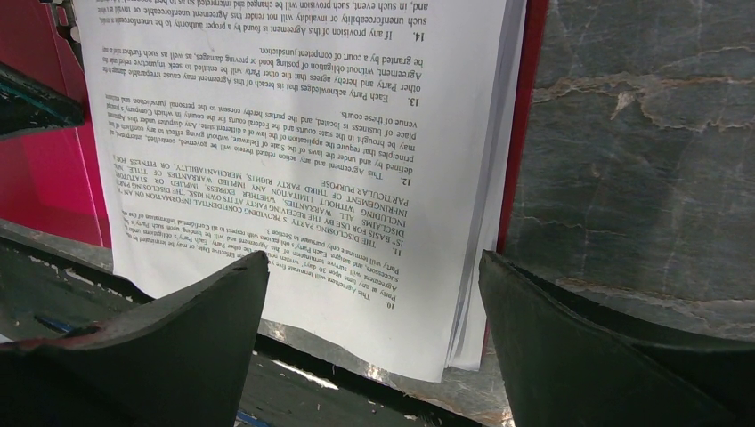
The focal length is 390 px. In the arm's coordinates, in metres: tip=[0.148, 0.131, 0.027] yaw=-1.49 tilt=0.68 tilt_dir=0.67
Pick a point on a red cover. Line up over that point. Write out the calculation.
Red cover: at (51, 187)
Going straight down, the gripper lands at: (385, 246)
Error right in the picture ≈ -0.250 m
Error up in the picture ≈ -0.001 m
Picture right, in the arm's axes = (cos(yaw), sin(yaw)) = (cos(-1.49), sin(-1.49)) = (0.081, -0.997)
Picture up, in the arm's axes = (-sin(yaw), cos(yaw)) = (0.997, 0.081)
Move = error right × picture right + error up × picture up = -0.250 × (0.081, -0.997) + (-0.001) × (0.997, 0.081) = (-0.021, 0.249) m
Goal = tip + move = (0.148, 0.131) + (-0.021, 0.249) = (0.127, 0.380) m
Distance to move = √((-0.021)² + 0.249²) = 0.250 m
Lined up before the move (within 0.02 m)? 0.250 ≥ 0.02, so no
